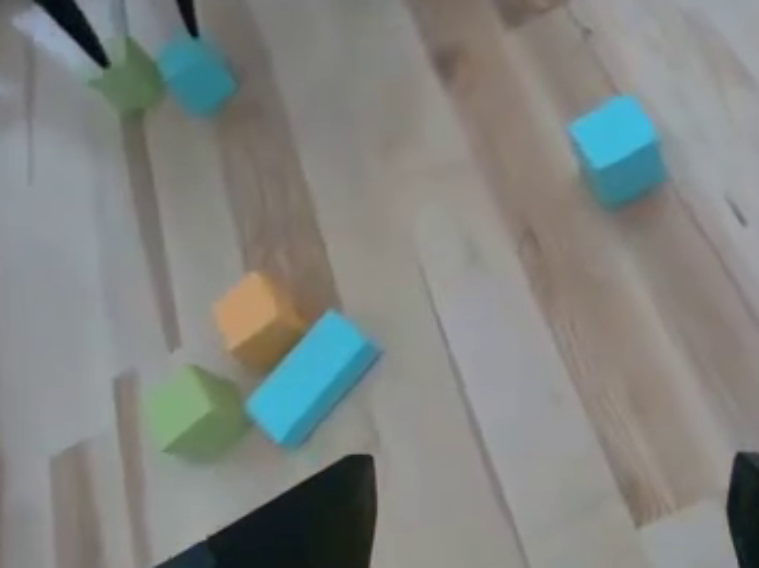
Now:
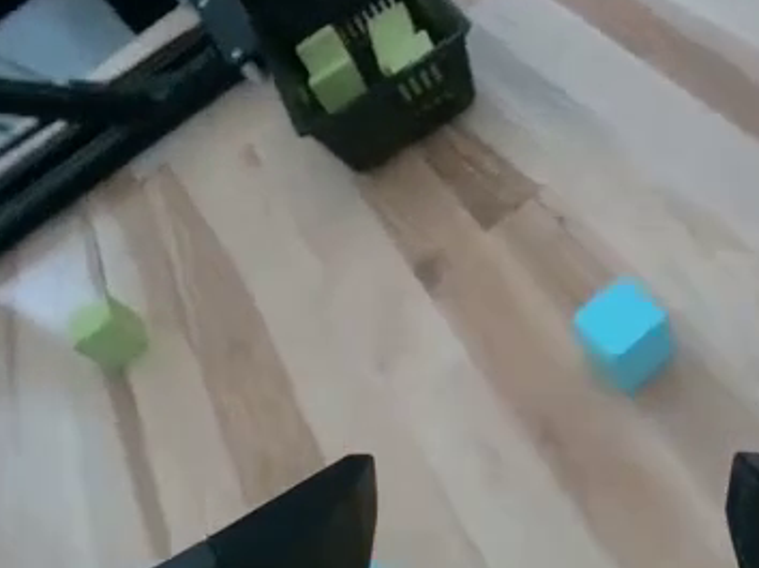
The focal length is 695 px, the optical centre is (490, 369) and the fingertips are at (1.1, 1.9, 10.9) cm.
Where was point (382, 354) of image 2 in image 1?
[389, 140]
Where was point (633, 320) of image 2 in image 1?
[623, 138]
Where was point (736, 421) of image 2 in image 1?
[702, 257]
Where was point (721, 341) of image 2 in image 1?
[705, 174]
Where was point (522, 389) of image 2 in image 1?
[512, 189]
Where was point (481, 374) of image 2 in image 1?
[478, 170]
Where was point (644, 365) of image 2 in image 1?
[627, 184]
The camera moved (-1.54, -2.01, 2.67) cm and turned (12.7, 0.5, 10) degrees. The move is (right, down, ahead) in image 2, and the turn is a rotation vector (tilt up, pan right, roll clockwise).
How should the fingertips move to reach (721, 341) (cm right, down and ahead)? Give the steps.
Same point in image 1: (705, 174)
Lens distortion: small
Without the rotation = (705, 174) rotated by (-12.7, -0.5, -10) degrees = (667, 301)
Parallax in x = 667 - 721 = -54 px
Pixels from centre = 667 - 490 = 177 px
Depth = (focal length × move right - pixels from centre × move ahead) / parallax = (695 × (-1.54) - 177 × 2.67) / (-54) = (-1070.3 - 472.59) / (-54) = -1542.89 / (-54) = 28.6 cm
Right of the camera = (x - centre x) × depth / focal length = (721 - 490) × 28.6 / 695 = 9.5 cm
Down from the camera = (y - centre y) × depth / focal length = (341 - 369) × 28.6 / 695 = -1.2 cm
From the fingertips = (right, down, depth) - fingertips = (9.5, -1.2, 28.6) - (1.1, 1.9, 10.9) = (8.4, -3.1, 17.7) cm
If I closed now, would that point be between the fingertips? no
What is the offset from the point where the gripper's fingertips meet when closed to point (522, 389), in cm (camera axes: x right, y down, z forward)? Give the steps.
Same point in image 1: (512, 189)
Lens distortion: small
Without the rotation = (512, 189) rotated by (-12.7, -0.5, -10) degrees = (488, 346)
Parallax in y = 346 - 389 = -43 px
Pixels from centre = 346 - 369 = -23 px
Depth = (focal length × move down - pixels from centre × move ahead) / parallax = (695 × (-2.01) - (-23) × 2.67) / (-43) = (-1396.95 - (-61.41)) / (-43) = -1335.54 / (-43) = 31.1 cm
Right of the camera = (x - centre x) × depth / focal length = (522 - 490) × 31.1 / 695 = 1.4 cm
Down from the camera = (y - centre y) × depth / focal length = (389 - 369) × 31.1 / 695 = 0.9 cm
From the fingertips = (right, down, depth) - fingertips = (1.4, 0.9, 31.1) - (1.1, 1.9, 10.9) = (0.3, -1.0, 20.2) cm
If I closed now, would that point be between the fingertips? no
